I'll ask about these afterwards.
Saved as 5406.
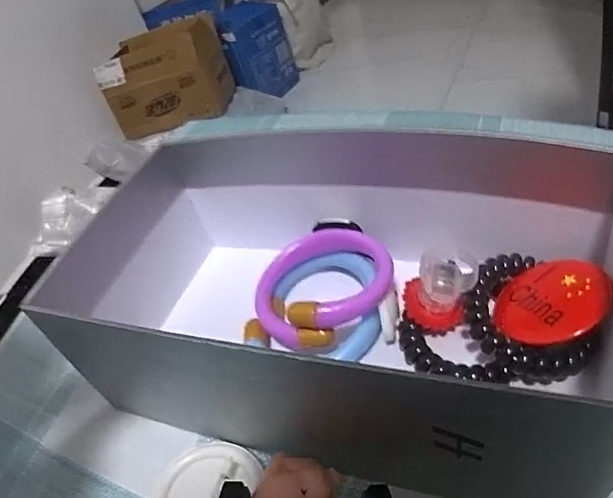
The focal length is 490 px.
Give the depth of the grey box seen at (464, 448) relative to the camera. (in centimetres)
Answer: 10.1
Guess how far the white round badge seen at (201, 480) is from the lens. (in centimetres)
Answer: 14.8
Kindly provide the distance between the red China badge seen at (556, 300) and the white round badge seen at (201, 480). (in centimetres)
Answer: 13.2
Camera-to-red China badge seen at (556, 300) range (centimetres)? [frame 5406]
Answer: 14.3
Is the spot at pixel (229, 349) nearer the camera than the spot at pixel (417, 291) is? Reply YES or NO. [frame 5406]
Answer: YES
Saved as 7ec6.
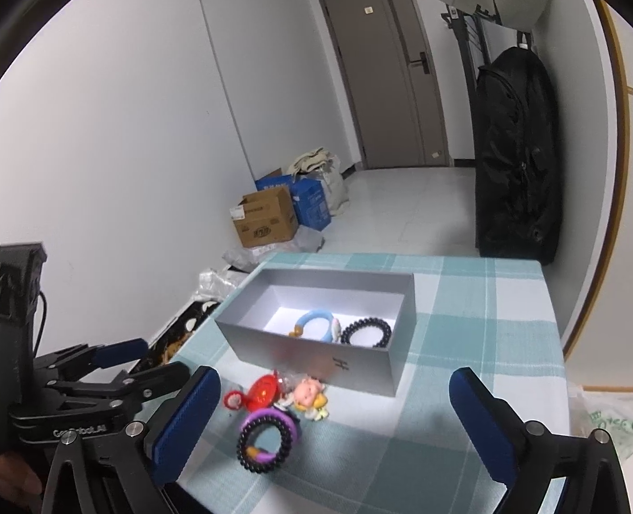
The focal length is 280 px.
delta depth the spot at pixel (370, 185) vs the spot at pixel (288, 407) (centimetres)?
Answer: 195.6
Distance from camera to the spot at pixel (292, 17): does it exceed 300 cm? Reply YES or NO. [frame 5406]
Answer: NO
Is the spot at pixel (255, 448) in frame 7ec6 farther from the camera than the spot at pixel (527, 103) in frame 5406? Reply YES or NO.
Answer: NO
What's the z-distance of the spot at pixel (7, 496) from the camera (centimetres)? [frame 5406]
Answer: 16.1
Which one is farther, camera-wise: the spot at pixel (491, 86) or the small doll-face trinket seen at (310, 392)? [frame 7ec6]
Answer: spot at pixel (491, 86)
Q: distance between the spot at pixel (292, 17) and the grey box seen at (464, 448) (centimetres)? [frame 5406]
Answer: 152.1
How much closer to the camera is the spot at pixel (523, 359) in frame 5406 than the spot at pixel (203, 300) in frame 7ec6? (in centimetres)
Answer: 102.1
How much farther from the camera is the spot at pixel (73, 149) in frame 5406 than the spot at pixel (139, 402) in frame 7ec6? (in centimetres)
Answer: 98.2
